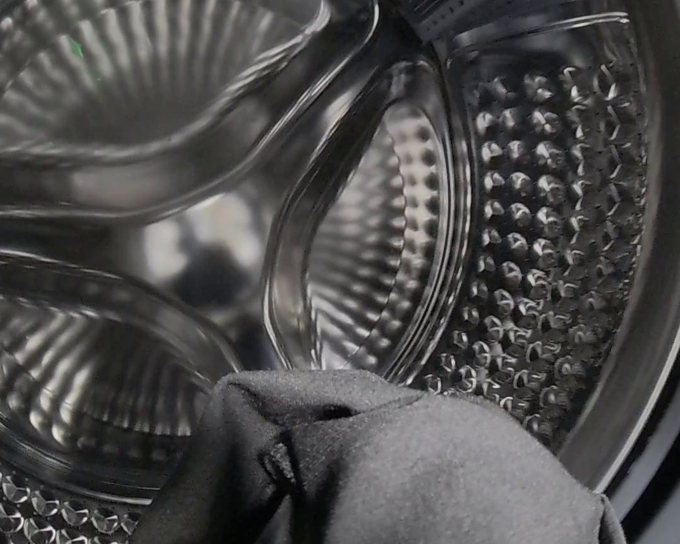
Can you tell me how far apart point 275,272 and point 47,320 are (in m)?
0.171

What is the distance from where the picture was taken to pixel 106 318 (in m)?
0.197

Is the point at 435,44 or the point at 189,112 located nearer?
the point at 189,112

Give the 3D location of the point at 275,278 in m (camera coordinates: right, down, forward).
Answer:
(-0.046, 0.005, 0.232)

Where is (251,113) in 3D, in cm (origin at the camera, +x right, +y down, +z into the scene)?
(-5.6, -10.4, 20.0)

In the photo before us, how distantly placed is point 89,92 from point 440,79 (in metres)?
0.282

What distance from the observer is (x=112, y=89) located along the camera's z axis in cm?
16.9

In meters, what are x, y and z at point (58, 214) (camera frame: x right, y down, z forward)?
(-0.176, -0.040, 0.167)

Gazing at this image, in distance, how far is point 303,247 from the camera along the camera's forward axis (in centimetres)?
24.2

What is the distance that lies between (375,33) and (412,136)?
3.71 inches

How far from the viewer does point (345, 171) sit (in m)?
0.252

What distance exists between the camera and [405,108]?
0.282m

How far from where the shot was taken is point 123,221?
183 millimetres

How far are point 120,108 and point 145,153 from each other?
3.6 centimetres

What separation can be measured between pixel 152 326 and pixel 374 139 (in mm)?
227

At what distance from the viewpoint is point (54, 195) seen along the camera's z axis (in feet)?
0.539

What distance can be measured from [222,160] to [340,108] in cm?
9.9

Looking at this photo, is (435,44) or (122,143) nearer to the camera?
(122,143)

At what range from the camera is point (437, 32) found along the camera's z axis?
0.236 metres

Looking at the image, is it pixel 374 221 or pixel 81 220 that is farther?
pixel 374 221

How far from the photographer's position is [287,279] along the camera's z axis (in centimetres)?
23.9
